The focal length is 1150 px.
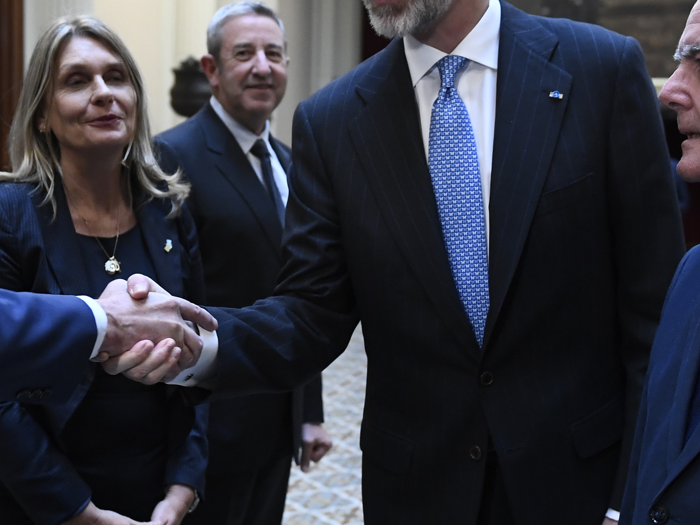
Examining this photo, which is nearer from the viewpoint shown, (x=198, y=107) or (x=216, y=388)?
(x=216, y=388)

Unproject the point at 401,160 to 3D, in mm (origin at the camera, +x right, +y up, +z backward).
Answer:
(101, 203, -2279)

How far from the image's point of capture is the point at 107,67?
277 cm

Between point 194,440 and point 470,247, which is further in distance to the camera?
point 194,440

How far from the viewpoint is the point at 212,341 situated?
2.41 meters

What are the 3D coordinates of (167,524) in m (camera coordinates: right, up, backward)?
(-0.39, -0.57, -2.48)

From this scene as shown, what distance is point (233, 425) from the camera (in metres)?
3.12

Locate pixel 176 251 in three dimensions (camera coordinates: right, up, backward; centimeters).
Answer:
(-42, 3, -275)

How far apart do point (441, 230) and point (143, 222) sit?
0.84 metres

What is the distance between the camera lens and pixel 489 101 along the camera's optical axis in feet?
7.56

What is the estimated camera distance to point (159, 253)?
8.90ft

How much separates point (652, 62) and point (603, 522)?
36.1ft

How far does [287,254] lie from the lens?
8.21 feet

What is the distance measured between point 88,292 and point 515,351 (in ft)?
3.17

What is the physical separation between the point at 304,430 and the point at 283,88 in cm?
111

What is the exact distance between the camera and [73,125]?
2.69m

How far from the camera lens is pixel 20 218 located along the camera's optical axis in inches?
98.8

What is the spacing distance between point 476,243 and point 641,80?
0.45 meters

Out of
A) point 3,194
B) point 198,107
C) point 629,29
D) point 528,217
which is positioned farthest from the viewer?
point 629,29

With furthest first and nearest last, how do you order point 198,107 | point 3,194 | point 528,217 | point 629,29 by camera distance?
point 629,29
point 198,107
point 3,194
point 528,217

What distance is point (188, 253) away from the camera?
2819 millimetres

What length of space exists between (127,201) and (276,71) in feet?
3.79

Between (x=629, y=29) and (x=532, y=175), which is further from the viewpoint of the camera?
(x=629, y=29)
